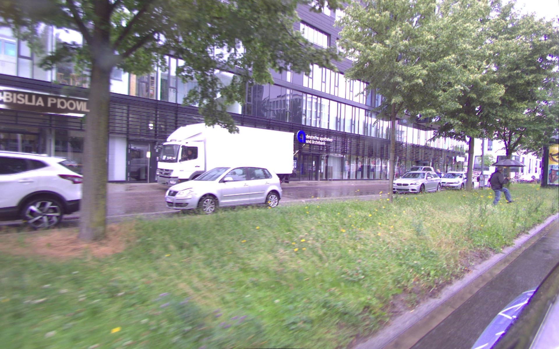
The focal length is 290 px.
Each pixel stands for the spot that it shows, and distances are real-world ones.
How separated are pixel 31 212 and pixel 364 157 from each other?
31259 millimetres

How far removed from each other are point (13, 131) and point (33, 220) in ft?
37.7

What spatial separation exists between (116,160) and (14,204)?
11923 millimetres

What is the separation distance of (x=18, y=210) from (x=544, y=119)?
102 feet

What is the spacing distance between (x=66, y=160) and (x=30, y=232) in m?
12.2

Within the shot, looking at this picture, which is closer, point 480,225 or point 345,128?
point 480,225

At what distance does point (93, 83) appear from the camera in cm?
451

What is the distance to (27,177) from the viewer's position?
5863mm

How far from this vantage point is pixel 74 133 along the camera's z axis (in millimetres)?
17866

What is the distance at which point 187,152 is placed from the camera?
1434 centimetres

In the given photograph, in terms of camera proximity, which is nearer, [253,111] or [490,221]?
[490,221]

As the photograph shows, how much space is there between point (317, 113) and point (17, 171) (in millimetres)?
24521

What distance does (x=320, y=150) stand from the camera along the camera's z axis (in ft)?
92.9

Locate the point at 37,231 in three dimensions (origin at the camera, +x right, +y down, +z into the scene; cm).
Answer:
(-416, 101, 503)

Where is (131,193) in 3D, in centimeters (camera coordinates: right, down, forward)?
(-651, 97, 1301)

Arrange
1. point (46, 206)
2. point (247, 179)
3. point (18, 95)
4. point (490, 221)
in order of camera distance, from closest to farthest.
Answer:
point (46, 206)
point (490, 221)
point (247, 179)
point (18, 95)

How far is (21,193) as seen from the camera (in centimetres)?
576

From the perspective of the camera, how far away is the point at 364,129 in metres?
33.2

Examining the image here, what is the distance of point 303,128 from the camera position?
2662 cm

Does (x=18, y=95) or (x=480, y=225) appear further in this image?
(x=18, y=95)

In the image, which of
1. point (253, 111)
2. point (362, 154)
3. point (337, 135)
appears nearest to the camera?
point (253, 111)

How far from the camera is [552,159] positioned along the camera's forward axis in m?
25.1

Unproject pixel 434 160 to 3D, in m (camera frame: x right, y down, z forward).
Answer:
(25.55, -1.70, 46.43)
